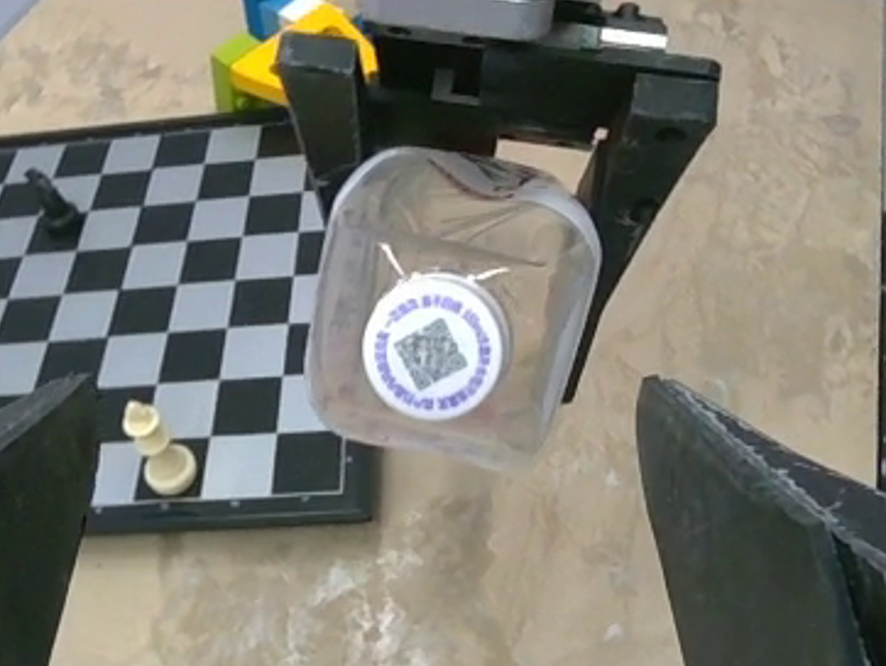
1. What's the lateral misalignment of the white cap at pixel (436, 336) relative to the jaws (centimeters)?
1.2 cm to the right
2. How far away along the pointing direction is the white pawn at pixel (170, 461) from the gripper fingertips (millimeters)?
About 154 mm
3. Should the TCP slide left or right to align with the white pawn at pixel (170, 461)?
Left
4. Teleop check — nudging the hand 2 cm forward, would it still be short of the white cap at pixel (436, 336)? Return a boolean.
True
